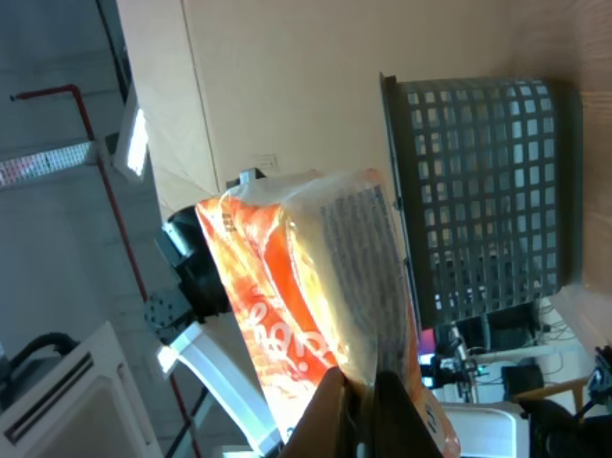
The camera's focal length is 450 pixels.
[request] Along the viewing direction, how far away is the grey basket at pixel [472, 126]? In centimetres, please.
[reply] 62.4 centimetres
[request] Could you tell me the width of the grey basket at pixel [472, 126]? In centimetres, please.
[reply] 24.2 centimetres
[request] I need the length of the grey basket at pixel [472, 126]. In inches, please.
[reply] 14.5 inches
